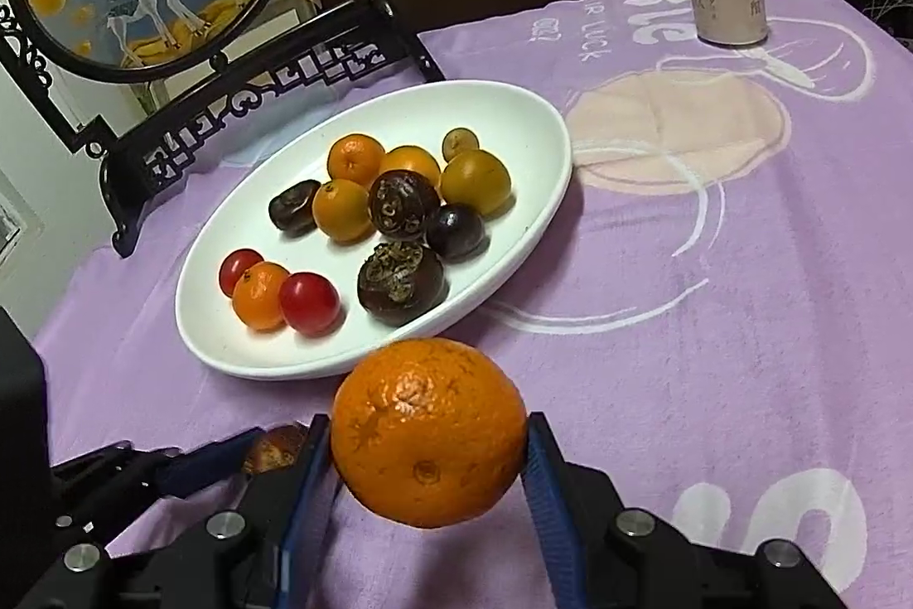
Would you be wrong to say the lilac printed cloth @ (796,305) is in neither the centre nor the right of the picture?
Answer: Yes.
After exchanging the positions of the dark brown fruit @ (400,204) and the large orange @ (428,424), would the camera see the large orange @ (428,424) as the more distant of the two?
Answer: Yes.
